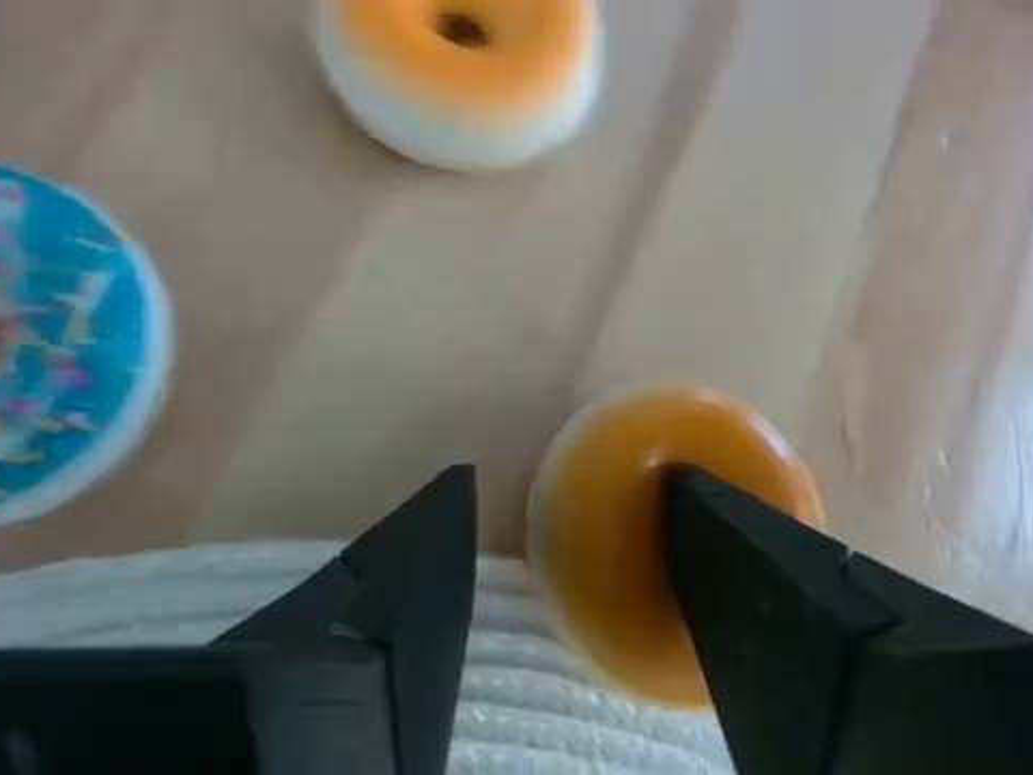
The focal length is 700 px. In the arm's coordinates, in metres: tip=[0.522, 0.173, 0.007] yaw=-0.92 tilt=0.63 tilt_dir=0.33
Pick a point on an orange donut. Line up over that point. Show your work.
Orange donut: at (640, 562)
Where the gripper would land: (587, 503)
Offset right in the image ≈ 0.006 m
Offset up in the image ≈ -0.009 m
Image right, in the arm's axes = (cos(yaw), sin(yaw)) = (cos(-0.92), sin(-0.92)) = (0.606, -0.796)
Image up, in the arm's axes = (-sin(yaw), cos(yaw)) = (0.796, 0.606)
Move = offset right × image right + offset up × image up = 0.006 × (0.606, -0.796) + (-0.009) × (0.796, 0.606) = (-0.004, -0.010) m
Goal = tip + move = (0.522, 0.173) + (-0.004, -0.010) = (0.518, 0.163) m
Length of the move = √((-0.004)² + (-0.010)²) = 0.011 m
Lined up before moving (within 0.02 m)? 0.011 < 0.02, so yes
